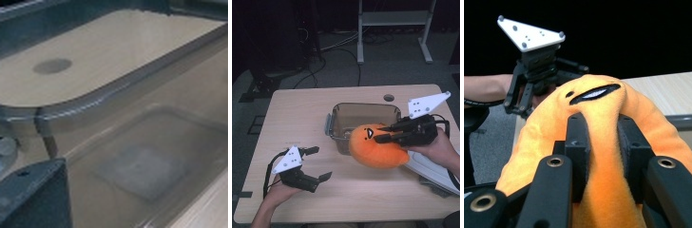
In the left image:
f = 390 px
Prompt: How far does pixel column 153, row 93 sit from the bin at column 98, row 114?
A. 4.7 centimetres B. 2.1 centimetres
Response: A

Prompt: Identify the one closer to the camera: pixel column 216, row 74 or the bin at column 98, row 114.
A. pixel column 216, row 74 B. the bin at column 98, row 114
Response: B

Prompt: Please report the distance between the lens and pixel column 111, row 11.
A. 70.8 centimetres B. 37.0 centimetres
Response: B

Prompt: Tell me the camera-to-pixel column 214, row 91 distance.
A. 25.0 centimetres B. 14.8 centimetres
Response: A

